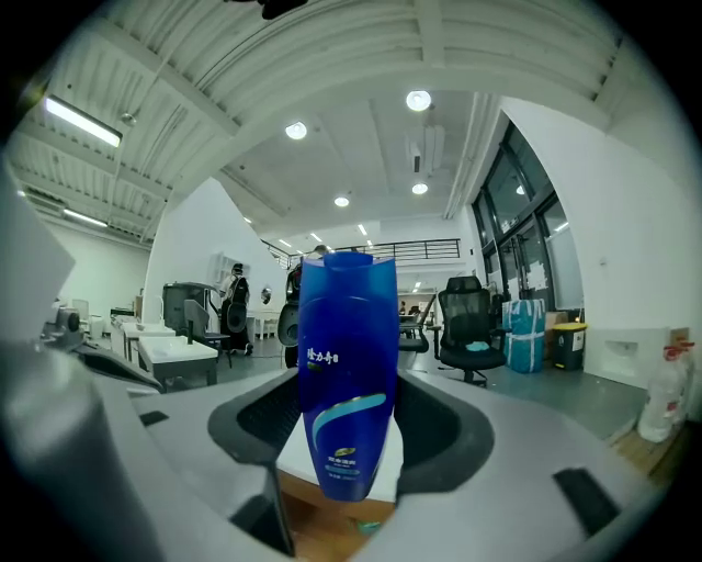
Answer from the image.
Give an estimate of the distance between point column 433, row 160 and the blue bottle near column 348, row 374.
5.75 metres
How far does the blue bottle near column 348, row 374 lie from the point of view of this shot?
0.07 metres
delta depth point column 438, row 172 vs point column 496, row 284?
0.79 metres
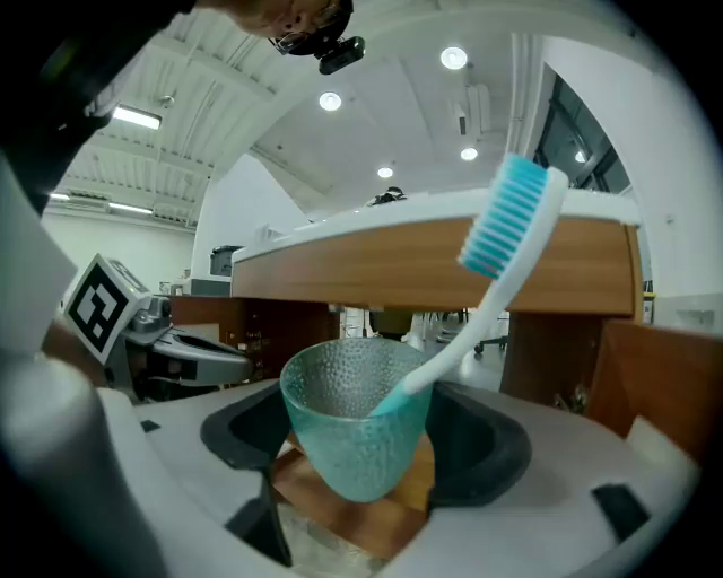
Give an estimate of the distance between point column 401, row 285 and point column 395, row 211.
0.07 metres
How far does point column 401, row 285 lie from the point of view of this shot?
0.14 metres
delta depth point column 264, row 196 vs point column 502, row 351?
2.02 metres
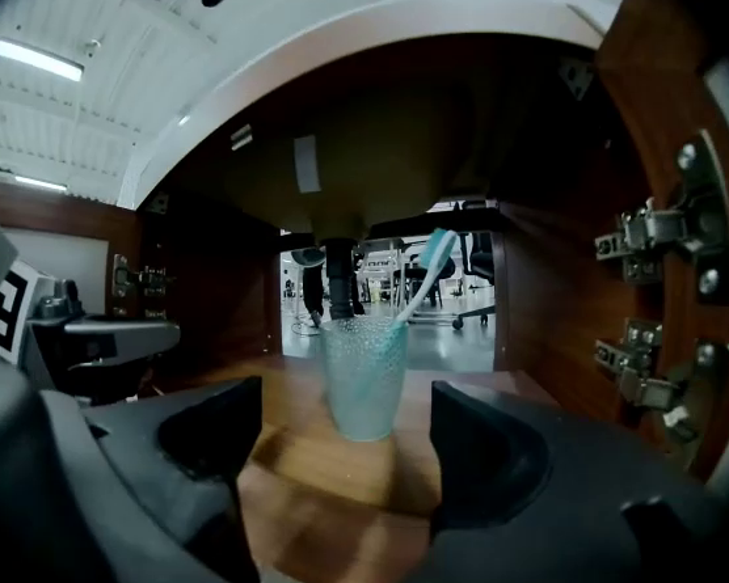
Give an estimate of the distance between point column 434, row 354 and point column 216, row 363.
0.79 metres
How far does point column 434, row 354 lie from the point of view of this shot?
0.82 metres
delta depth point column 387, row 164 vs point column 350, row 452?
0.05 metres
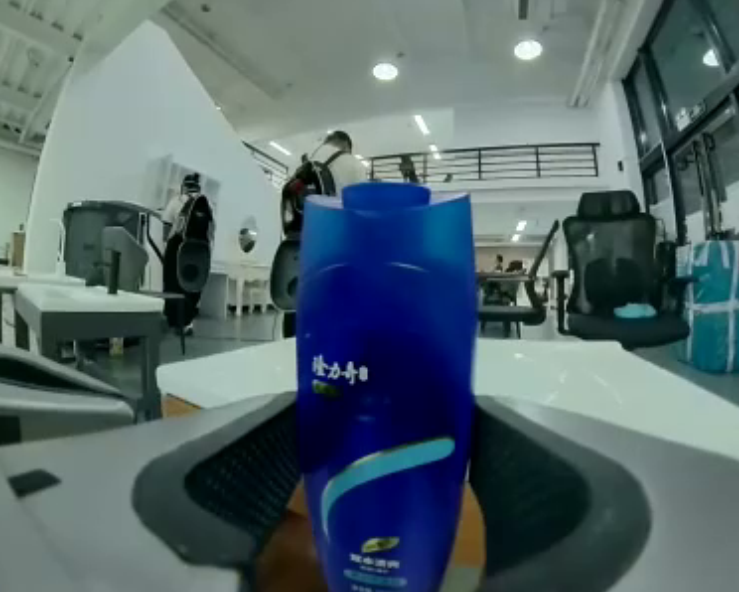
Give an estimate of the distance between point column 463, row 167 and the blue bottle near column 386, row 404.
6.64 metres
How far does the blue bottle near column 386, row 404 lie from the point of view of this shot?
0.08 metres
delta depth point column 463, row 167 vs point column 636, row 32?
3.43 metres
